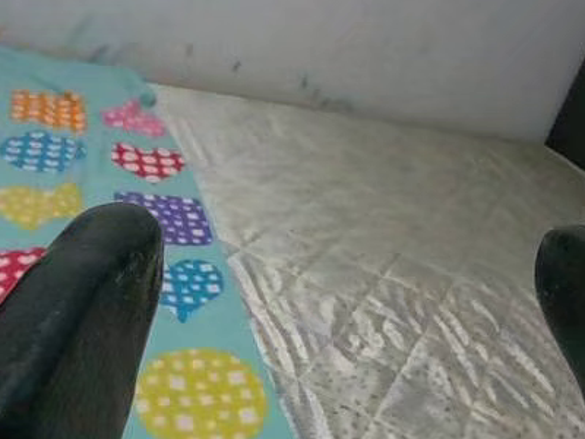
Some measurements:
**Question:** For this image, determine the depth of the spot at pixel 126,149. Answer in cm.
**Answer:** 101.9 centimeters.

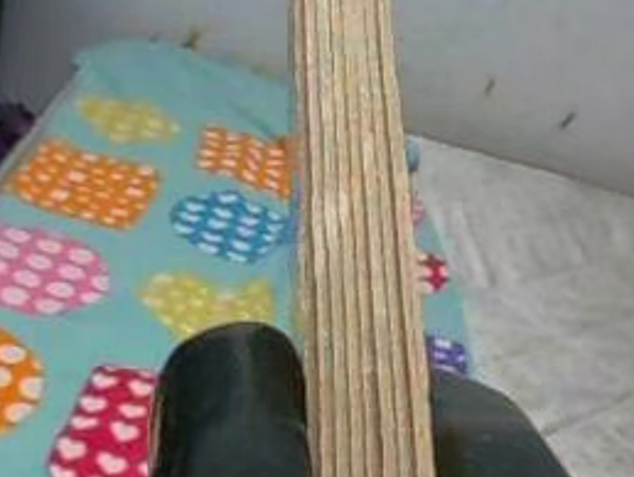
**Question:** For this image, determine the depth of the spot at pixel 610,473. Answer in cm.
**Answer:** 80.0 centimeters.

